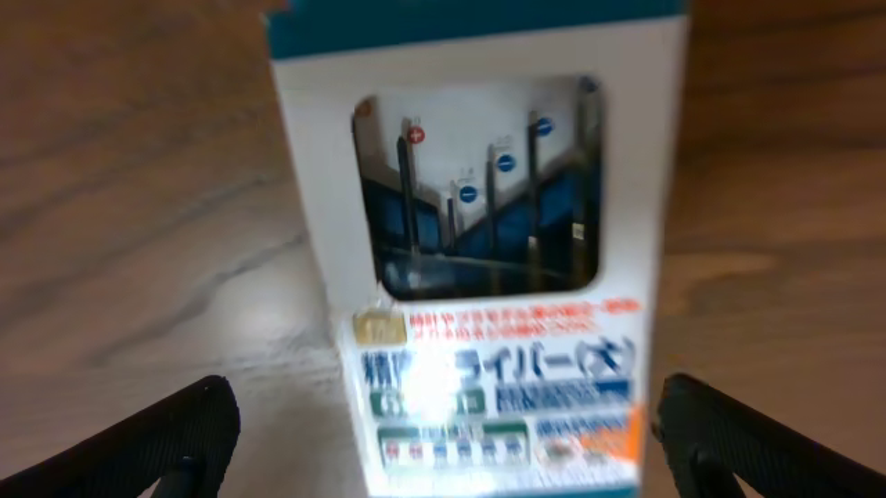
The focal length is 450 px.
* **the box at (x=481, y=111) lateral offset from the jaws:** 0.01 m to the right
